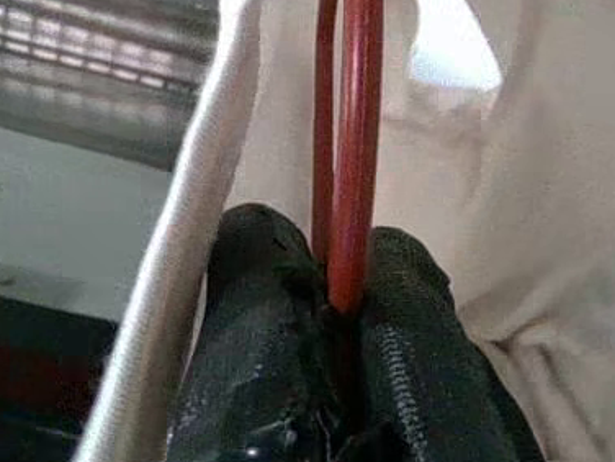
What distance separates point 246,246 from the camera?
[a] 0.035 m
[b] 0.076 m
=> b
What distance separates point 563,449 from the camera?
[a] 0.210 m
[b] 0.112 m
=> a
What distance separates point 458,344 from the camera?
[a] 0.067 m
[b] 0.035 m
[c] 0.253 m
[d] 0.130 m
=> a
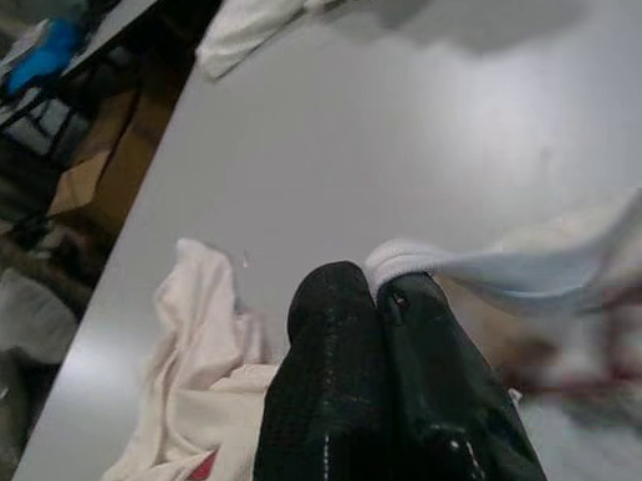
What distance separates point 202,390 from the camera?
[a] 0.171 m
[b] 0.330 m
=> b
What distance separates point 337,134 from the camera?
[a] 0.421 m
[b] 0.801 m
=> a
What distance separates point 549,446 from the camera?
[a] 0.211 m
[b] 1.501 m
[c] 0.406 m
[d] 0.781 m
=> a
